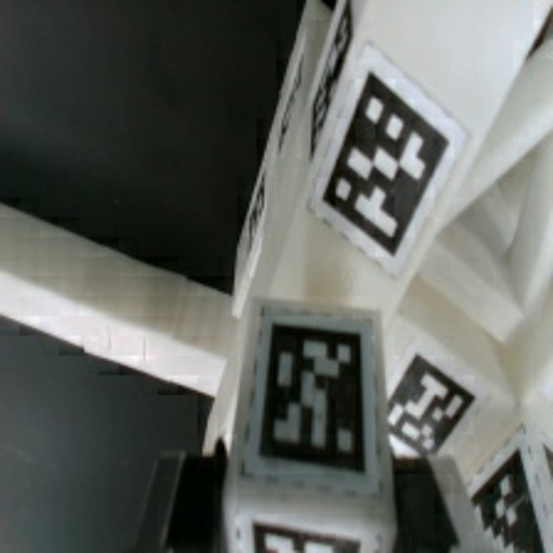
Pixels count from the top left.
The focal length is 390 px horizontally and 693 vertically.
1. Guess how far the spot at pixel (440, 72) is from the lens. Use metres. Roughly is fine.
0.08
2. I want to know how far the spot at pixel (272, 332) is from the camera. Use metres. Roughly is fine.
0.08
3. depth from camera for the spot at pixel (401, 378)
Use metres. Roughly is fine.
0.11
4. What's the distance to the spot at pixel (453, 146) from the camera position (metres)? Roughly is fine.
0.08
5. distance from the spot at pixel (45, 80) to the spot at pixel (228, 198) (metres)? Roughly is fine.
0.10
